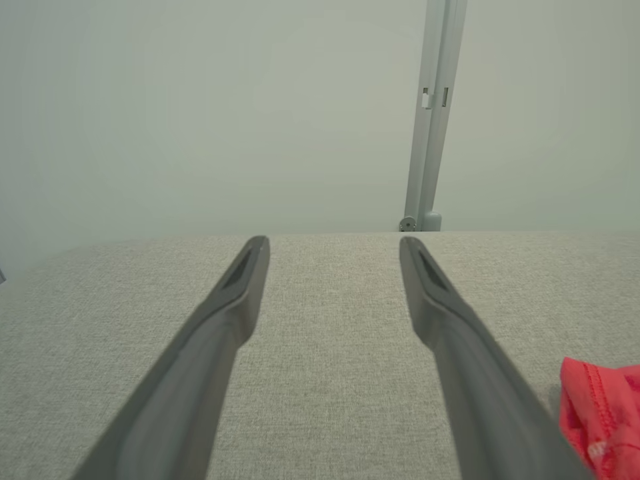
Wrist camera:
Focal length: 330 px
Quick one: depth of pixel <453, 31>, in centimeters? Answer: 54.3 cm.
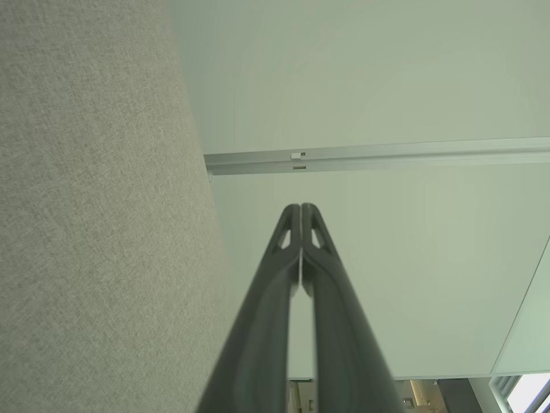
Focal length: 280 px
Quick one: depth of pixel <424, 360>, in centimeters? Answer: 101.3 cm.
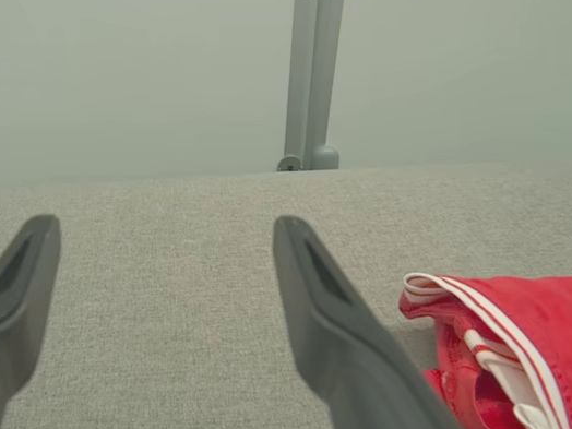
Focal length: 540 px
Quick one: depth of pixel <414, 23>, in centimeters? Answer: 78.5 cm.
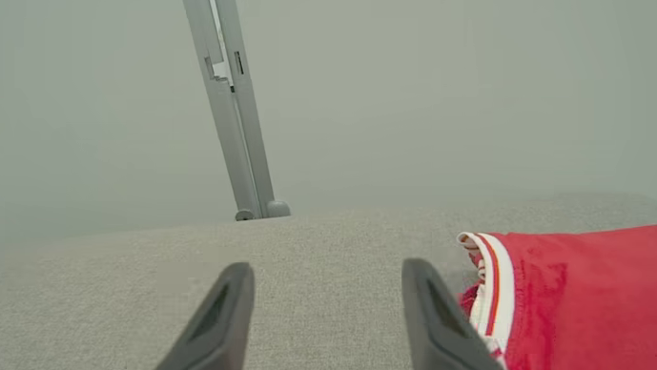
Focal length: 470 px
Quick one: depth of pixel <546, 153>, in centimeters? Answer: 80.3 cm.
